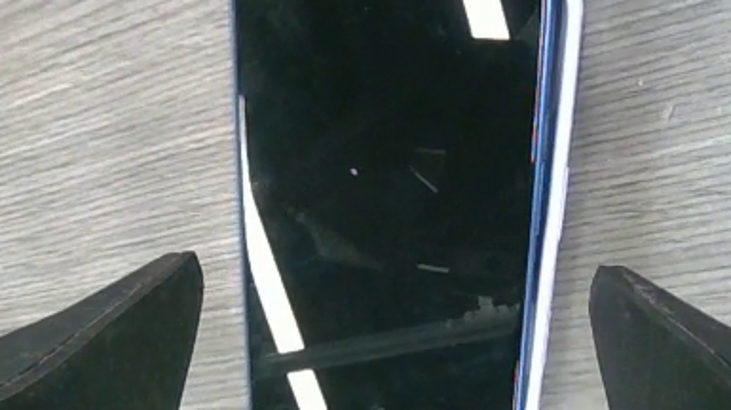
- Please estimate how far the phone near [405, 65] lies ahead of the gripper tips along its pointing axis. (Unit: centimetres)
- about 4.4 centimetres
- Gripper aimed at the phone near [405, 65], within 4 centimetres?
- yes
